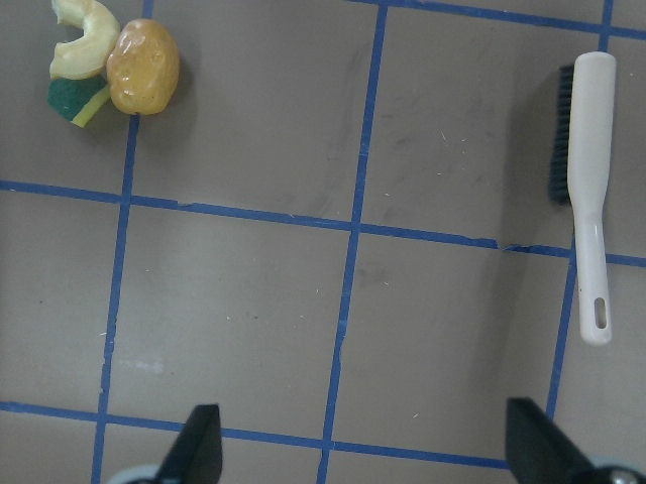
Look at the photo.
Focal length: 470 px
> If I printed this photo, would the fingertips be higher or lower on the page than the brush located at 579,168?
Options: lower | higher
lower
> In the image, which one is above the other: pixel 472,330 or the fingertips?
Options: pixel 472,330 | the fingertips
pixel 472,330
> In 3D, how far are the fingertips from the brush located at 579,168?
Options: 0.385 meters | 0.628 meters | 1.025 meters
0.385 meters
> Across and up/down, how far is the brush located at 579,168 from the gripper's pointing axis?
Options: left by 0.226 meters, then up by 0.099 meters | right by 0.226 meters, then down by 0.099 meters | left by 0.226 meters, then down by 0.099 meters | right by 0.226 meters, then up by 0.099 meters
right by 0.226 meters, then up by 0.099 meters
